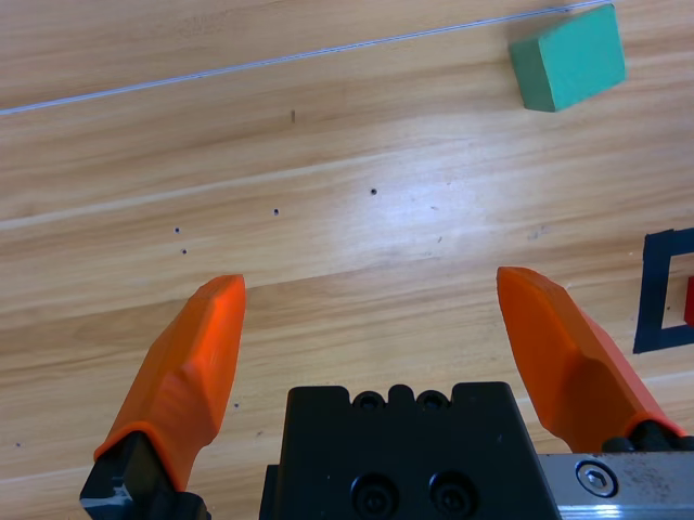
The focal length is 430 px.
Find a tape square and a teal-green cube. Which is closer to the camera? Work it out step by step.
Tape square: pixel (656, 294), depth ≈ 32.2 cm
Teal-green cube: pixel (569, 73), depth ≈ 22.4 cm
Comparison: 22.4 < 32.2
Answer: teal-green cube
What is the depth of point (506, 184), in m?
0.288
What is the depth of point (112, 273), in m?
0.302
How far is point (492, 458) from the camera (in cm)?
6.4
